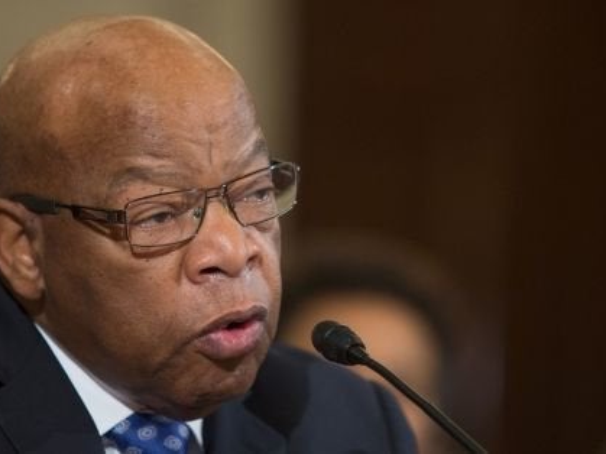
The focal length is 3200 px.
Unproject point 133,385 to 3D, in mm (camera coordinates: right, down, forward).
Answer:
(-219, 205, 4126)

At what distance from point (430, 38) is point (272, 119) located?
0.54 meters

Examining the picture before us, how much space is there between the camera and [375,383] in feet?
16.3

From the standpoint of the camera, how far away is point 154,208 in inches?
157

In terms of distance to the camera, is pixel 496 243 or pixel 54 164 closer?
pixel 54 164

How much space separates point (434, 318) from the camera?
7497 mm

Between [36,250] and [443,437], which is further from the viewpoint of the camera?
[443,437]

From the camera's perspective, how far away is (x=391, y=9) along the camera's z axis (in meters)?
9.79

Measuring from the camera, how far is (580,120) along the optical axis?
973 centimetres

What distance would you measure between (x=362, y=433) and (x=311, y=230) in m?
5.11

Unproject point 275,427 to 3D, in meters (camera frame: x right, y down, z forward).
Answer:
(-0.04, 0.29, 4.61)

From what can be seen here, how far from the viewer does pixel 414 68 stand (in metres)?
9.78

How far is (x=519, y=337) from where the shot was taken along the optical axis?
985 cm

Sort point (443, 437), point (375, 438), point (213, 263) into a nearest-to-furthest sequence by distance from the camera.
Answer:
point (213, 263) < point (375, 438) < point (443, 437)

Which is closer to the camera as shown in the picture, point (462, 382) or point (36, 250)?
point (36, 250)

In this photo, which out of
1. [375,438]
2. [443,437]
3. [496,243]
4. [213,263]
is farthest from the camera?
[496,243]

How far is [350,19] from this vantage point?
9862 mm

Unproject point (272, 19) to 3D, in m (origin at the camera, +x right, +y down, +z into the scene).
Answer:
(-0.09, -0.64, 9.78)

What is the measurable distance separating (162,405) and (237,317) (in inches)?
10.1

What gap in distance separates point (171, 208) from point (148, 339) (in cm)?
17

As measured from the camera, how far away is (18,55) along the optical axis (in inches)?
166

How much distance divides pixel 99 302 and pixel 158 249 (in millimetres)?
122

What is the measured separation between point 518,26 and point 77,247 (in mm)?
5693
